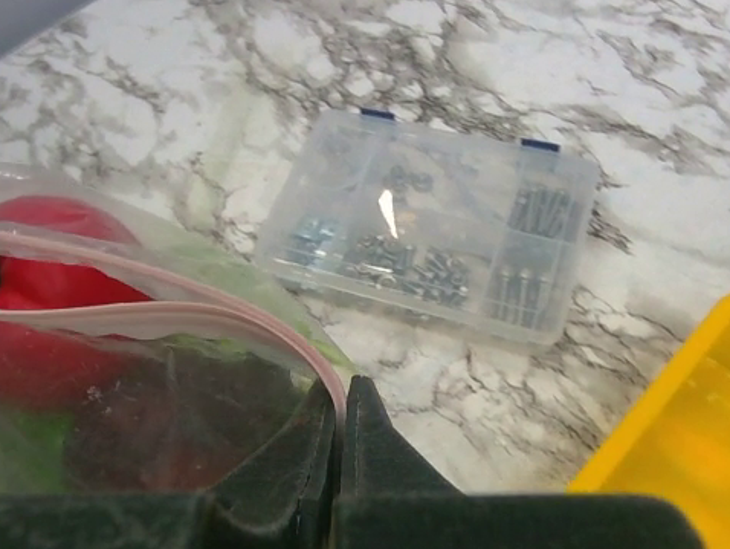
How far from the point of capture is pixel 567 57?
50.8 cm

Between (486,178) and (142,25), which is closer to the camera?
(486,178)

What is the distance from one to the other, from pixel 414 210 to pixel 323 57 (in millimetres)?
189

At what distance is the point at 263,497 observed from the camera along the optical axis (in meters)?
0.076

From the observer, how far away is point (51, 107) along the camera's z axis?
21.53 inches

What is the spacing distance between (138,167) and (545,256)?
332 millimetres

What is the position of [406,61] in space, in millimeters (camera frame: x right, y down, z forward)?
(36, -182, 525)

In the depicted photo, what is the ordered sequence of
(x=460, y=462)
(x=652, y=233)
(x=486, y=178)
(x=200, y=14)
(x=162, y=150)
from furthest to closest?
1. (x=200, y=14)
2. (x=162, y=150)
3. (x=486, y=178)
4. (x=652, y=233)
5. (x=460, y=462)

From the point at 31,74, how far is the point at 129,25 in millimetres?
102

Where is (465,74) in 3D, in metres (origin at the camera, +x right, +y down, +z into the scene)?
(0.084, -0.167, 0.511)

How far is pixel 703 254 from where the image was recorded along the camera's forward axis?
0.403 m

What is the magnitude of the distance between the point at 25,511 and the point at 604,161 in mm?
473

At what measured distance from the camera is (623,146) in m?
0.456

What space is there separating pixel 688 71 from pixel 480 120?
17.3 centimetres

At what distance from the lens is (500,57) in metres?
0.516

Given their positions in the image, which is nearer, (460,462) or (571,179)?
(460,462)

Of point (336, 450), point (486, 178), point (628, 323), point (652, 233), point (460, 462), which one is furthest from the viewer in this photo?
point (486, 178)

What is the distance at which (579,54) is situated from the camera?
1.667 feet

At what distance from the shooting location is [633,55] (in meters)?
0.501

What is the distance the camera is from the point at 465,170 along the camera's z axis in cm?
45.6

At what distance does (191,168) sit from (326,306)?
17.4 cm

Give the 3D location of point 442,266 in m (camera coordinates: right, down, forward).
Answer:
(0.053, -0.005, 0.414)

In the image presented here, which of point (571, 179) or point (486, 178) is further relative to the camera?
point (486, 178)
